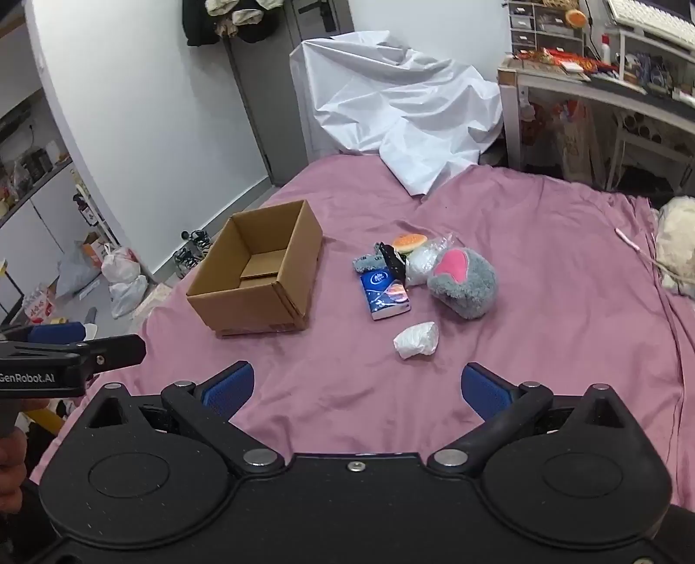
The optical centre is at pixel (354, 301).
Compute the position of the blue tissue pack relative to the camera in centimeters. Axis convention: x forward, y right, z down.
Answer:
41.1, 3.6, 1.1
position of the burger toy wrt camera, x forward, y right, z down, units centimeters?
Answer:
46.2, 7.6, -6.4
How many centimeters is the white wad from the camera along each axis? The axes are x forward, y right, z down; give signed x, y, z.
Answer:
33.5, 6.4, 5.6
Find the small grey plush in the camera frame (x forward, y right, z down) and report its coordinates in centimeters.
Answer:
47.0, 1.6, -3.6
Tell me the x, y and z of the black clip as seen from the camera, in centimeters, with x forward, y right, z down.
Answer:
41.2, 4.5, -3.3
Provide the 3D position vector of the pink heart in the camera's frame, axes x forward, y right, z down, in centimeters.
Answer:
33.6, 11.5, -0.9
